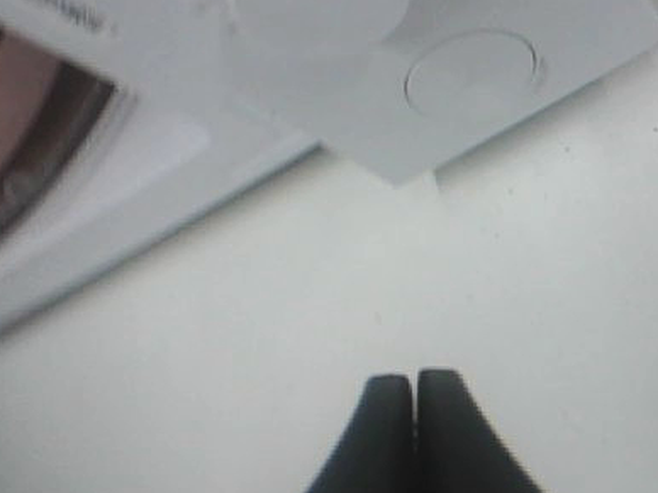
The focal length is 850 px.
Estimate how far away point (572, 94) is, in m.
0.26
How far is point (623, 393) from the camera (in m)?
0.22
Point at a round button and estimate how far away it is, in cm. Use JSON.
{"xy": [473, 72], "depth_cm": 22.5}
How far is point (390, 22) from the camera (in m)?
0.18
